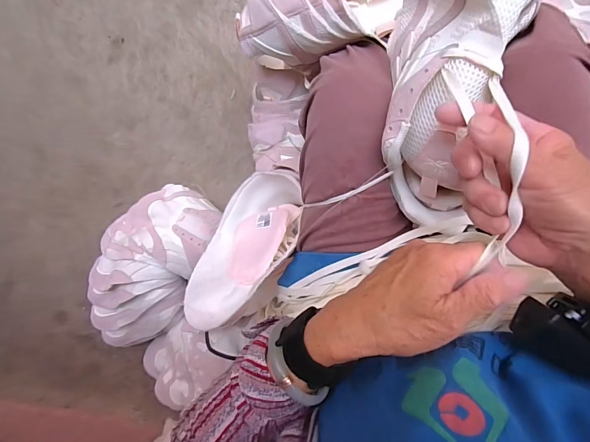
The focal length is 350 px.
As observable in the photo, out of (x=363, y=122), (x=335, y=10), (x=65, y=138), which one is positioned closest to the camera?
(x=363, y=122)

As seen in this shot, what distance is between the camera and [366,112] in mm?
319

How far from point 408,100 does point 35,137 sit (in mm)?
971

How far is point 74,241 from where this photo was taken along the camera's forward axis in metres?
0.88

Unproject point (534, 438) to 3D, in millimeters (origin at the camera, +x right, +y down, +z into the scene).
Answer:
(136, 123, 190)

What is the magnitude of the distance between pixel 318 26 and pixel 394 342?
38.7 centimetres

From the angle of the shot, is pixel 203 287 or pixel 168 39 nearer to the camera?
pixel 203 287

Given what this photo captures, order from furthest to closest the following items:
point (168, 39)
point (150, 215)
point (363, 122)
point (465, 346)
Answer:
point (168, 39) → point (150, 215) → point (363, 122) → point (465, 346)

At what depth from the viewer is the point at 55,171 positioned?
91.7cm

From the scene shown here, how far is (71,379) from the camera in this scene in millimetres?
941

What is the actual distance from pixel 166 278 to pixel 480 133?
0.63 metres

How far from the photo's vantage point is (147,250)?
0.66 m

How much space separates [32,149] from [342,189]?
3.040ft

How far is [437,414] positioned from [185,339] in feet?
2.02

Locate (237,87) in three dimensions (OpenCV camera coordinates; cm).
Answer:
(-12.2, -29.1, 76.2)

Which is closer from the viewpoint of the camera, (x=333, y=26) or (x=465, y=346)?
(x=465, y=346)

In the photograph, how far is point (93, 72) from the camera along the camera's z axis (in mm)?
821

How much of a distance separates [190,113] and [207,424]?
67.7cm

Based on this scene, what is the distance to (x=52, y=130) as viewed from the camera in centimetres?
89.5

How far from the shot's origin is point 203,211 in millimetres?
715

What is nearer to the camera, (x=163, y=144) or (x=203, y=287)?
(x=203, y=287)

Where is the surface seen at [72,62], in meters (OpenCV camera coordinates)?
(-0.512, -0.366, 0.829)

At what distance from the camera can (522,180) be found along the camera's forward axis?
0.20 metres
